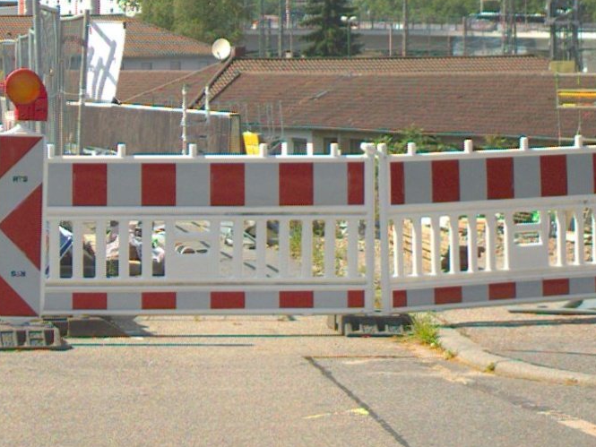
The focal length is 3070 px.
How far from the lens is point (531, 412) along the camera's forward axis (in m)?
13.8

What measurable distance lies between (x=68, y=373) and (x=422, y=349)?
8.34ft

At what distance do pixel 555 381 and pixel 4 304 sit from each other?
17.9 ft

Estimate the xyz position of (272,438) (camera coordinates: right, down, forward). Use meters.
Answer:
(-0.11, 0.89, 12.89)

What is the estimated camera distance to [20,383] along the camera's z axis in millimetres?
15136

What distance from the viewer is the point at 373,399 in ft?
47.5

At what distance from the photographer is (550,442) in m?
12.7

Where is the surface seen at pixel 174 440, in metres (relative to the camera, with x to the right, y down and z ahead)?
(-0.51, 0.89, 12.77)

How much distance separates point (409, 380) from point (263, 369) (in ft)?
2.90

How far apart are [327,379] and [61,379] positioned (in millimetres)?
1324

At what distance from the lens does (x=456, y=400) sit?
47.3 feet

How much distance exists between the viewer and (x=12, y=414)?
45.0 ft

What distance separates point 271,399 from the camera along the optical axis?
47.3 feet

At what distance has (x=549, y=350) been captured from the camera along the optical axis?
16519 mm

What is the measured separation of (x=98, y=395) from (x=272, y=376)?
126cm

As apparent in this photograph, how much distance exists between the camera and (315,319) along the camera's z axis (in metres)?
18.9

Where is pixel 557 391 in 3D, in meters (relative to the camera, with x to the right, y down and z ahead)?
(1.24, 0.80, 14.84)
